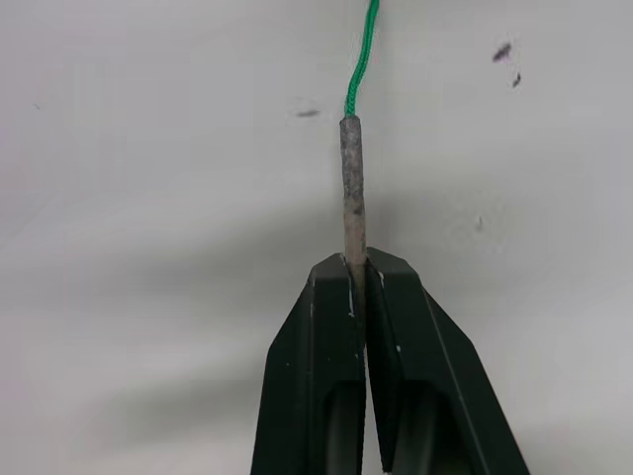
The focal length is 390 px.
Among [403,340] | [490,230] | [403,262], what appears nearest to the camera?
[403,340]

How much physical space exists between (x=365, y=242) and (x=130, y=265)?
0.201 feet

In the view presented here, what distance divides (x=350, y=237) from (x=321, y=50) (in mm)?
54

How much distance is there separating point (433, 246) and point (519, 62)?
63 millimetres

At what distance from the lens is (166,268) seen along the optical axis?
10.0cm

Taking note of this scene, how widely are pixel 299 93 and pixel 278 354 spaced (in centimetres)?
7.1

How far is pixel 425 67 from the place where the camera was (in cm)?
10.9

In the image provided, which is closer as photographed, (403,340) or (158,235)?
(403,340)

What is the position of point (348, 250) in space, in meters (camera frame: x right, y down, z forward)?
(0.007, 0.004, 0.093)

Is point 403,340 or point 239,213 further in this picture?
point 239,213

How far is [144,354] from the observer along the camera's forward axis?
0.323 feet

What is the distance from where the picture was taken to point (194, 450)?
0.314 ft

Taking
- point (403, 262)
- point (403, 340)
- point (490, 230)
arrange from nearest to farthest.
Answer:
1. point (403, 340)
2. point (403, 262)
3. point (490, 230)

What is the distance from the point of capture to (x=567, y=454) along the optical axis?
101 millimetres

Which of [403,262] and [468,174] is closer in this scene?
[403,262]

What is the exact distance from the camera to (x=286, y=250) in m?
0.101

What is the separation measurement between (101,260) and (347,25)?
0.304 ft

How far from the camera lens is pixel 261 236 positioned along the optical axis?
10.1 cm

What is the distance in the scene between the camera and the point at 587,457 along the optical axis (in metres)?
0.102

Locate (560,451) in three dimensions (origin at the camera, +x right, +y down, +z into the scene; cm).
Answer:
(6.5, 5.8, 10.1)

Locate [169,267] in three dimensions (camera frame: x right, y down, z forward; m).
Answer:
(-0.039, 0.008, 0.100)

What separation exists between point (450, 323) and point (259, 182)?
0.197 feet

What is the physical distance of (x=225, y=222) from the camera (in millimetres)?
102
